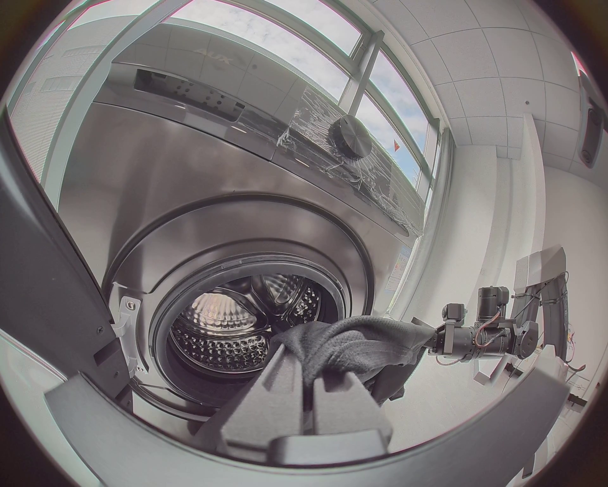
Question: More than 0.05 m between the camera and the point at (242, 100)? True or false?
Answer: true

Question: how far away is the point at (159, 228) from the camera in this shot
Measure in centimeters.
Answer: 12.3 cm

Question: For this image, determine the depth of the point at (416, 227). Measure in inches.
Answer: 12.2 in

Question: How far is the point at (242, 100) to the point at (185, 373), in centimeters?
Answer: 38.6 cm

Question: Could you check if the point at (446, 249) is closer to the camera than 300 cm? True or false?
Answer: true

